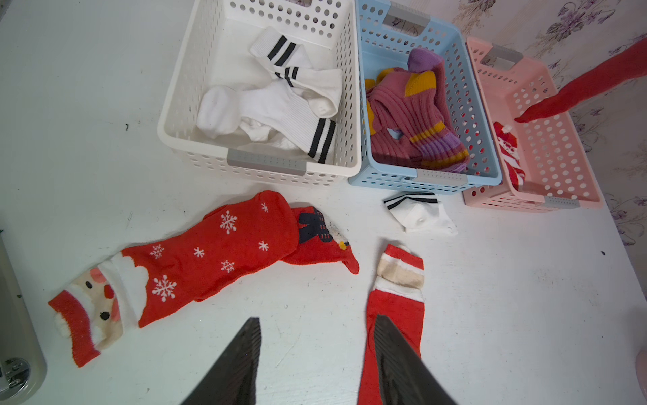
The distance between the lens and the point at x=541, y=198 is 0.332 m.
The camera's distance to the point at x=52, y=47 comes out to 0.289 m.
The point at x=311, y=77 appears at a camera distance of 0.335 m.
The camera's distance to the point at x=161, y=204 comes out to 0.271 m.
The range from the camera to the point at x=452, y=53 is 0.420 m.
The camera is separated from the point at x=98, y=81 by 0.292 m.
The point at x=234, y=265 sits 0.260 m from the camera.
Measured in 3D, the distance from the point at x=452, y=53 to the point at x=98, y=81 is 0.559 m.
